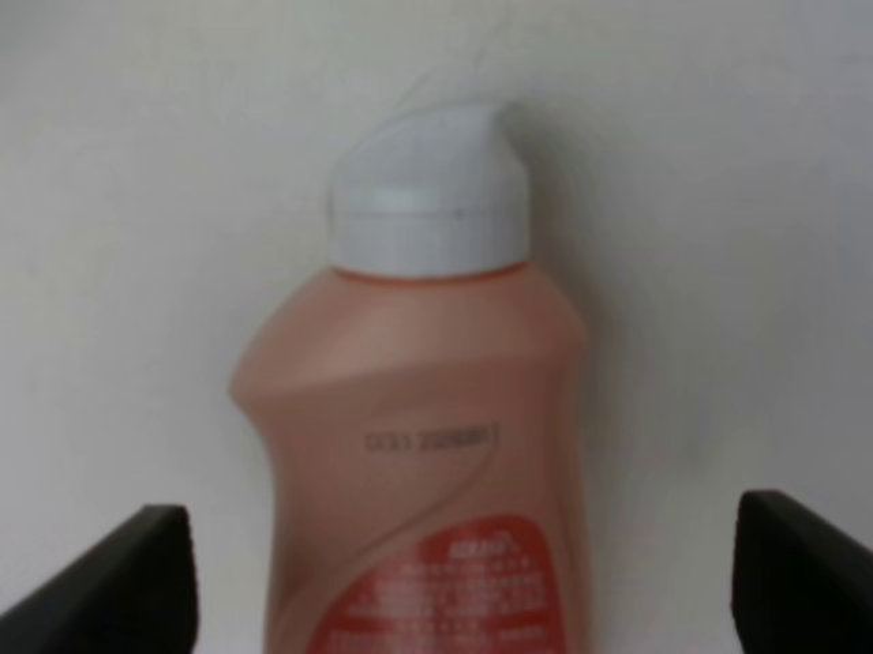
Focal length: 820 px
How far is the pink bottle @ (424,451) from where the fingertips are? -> 1.7 cm.
